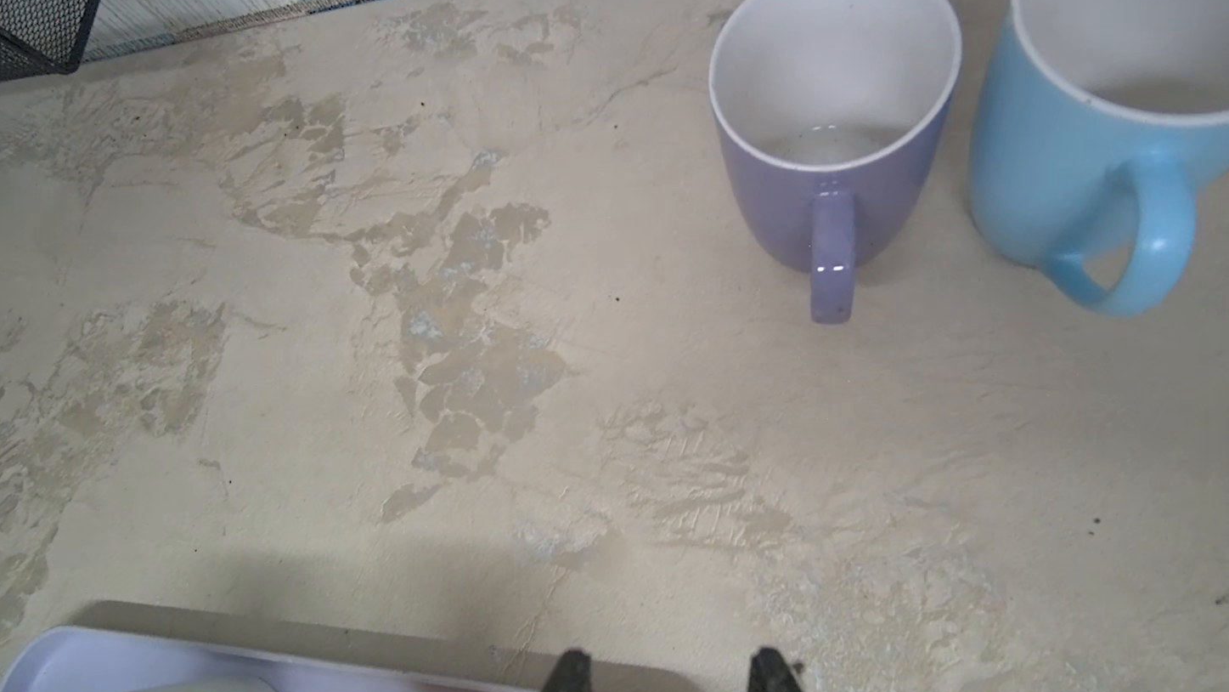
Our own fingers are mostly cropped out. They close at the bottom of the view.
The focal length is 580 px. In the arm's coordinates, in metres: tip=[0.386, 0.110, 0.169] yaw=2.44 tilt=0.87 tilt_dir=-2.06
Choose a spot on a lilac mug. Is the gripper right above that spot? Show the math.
Lilac mug: at (834, 70)
Spot straight below the gripper: (756, 641)
Error right in the picture ~ 0.053 m
Error up in the picture ~ 0.220 m
Picture right, in the arm's axes = (cos(yaw), sin(yaw)) = (cos(2.44), sin(2.44)) = (-0.764, 0.645)
Picture up, in the arm's axes = (-sin(yaw), cos(yaw)) = (-0.645, -0.764)
Move = error right * picture right + error up * picture up = 0.053 * (-0.764, 0.645) + 0.220 * (-0.645, -0.764) = (-0.182, -0.134) m
New position = tip + move = (0.386, 0.110) + (-0.182, -0.134) = (0.204, -0.024) m
Length of the move = sqrt((-0.182)**2 + (-0.134)**2) = 0.226 m
Lined up (within 0.02 m)? 0.226 >= 0.02, so no
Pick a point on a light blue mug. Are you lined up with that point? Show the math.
Light blue mug: at (1185, 14)
Spot straight below the gripper: (756, 641)
Error right in the picture ~ 0.163 m
Error up in the picture ~ 0.185 m
Picture right, in the arm's axes = (cos(yaw), sin(yaw)) = (cos(2.44), sin(2.44)) = (-0.764, 0.645)
Picture up, in the arm's axes = (-sin(yaw), cos(yaw)) = (-0.645, -0.764)
Move = error right * picture right + error up * picture up = 0.163 * (-0.764, 0.645) + 0.185 * (-0.645, -0.764) = (-0.244, -0.036) m
New position = tip + move = (0.386, 0.110) + (-0.244, -0.036) = (0.142, 0.074) m
Length of the move = sqrt((-0.244)**2 + (-0.036)**2) = 0.247 m
Lined up (within 0.02 m)? 0.247 >= 0.02, so no
